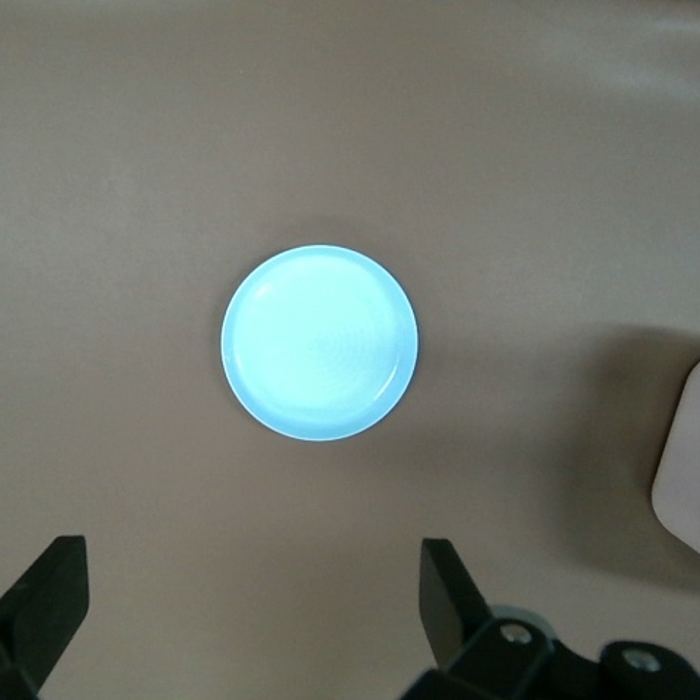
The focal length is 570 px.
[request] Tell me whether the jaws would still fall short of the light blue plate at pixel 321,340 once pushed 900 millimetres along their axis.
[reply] No
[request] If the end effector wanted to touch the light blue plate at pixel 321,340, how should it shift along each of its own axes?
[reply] 4.1 centimetres right, 4.3 centimetres up and 38.9 centimetres forward
